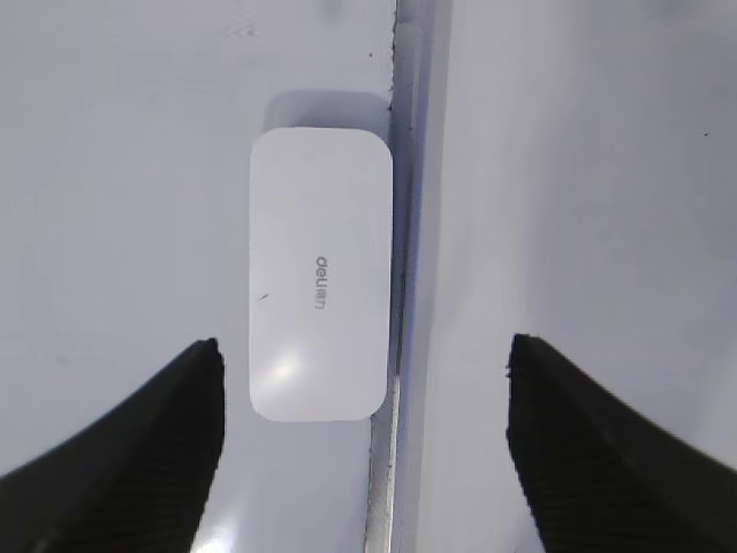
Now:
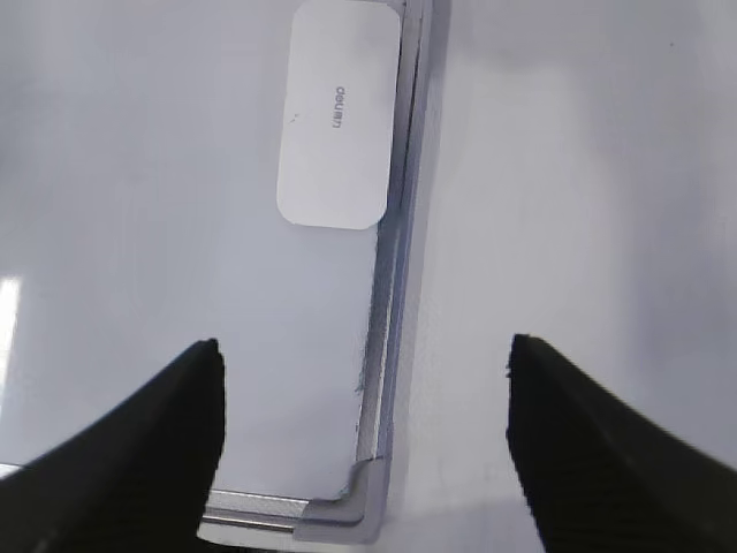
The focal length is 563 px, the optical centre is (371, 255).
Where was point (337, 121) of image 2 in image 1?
[321, 301]
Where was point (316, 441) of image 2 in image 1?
out of view
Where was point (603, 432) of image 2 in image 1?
on the gripper
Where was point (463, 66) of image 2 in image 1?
[466, 192]
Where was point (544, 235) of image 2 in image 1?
hidden
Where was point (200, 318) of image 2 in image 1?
hidden
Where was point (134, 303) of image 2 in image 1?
hidden
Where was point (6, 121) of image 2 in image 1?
out of view
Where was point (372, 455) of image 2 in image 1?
out of view
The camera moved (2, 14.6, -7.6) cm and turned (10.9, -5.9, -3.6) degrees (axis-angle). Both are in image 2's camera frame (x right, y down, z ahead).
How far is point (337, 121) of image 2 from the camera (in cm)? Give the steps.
Same point in image 1: (321, 301)
Lens distortion: small
Corrected for the turn = (321, 301) rotated by (-10.9, 5.9, 3.6) degrees = (372, 410)
Shift in y = 410 − 121 = 289 px
Pixels from centre = 410 − 255 = 155 px
Depth = (focal length × move down − pixels from centre × move ahead) ÷ shift = (563 × 14.6 − 155 × (-7.6)) ÷ 289 = (8219.8 − (-1178)) ÷ 289 = 9397.8 ÷ 289 = 32.5 cm
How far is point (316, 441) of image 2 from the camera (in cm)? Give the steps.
Same point in image 1: out of view, so can't triangulate
Depth by eye ≈ 32.9 cm
